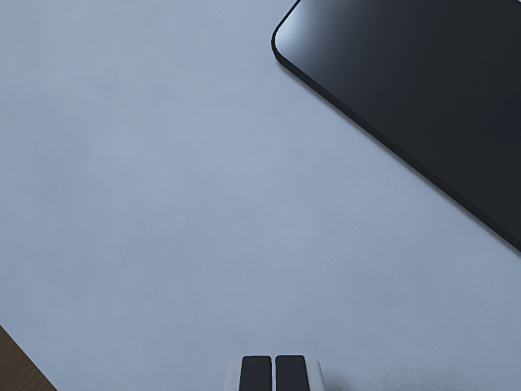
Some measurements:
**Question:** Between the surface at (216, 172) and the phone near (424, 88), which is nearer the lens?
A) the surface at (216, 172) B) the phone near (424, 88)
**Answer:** B

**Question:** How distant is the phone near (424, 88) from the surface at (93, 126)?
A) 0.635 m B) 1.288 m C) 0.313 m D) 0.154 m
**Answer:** D

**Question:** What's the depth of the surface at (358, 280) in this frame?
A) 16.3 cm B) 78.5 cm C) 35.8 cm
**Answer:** A

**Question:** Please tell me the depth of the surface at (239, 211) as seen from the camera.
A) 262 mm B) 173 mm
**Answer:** B

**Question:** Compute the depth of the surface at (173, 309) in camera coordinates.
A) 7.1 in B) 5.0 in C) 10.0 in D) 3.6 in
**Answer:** A

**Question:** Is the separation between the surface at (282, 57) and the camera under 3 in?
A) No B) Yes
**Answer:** A

